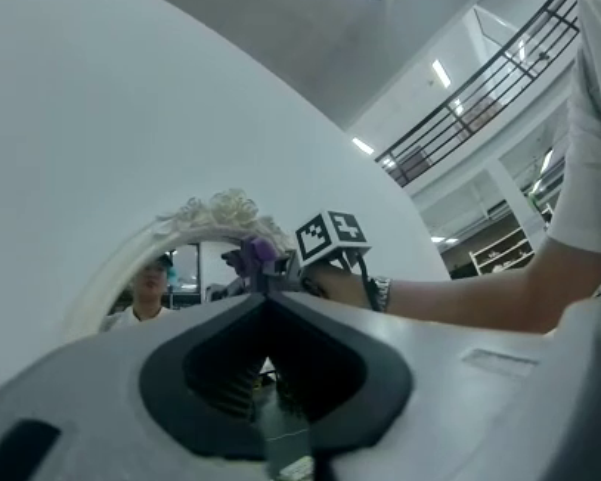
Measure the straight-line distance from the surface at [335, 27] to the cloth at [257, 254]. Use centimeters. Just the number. 452.6
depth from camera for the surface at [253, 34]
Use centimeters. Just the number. 272.5
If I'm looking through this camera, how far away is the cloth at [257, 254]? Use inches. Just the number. 16.5
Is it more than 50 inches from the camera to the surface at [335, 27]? yes
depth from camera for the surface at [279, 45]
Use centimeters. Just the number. 298.9
